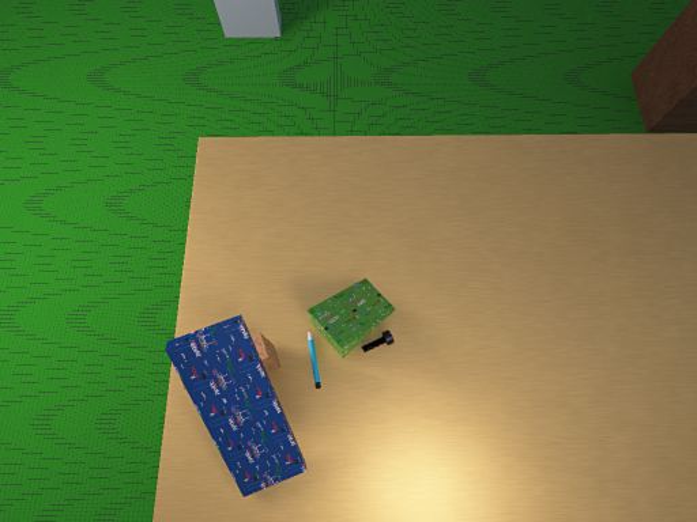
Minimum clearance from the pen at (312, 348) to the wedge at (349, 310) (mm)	9
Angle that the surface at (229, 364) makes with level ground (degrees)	41
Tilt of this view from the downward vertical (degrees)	19
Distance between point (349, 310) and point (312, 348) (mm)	91
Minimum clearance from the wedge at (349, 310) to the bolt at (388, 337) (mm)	7
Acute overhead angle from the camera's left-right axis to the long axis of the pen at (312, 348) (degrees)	79
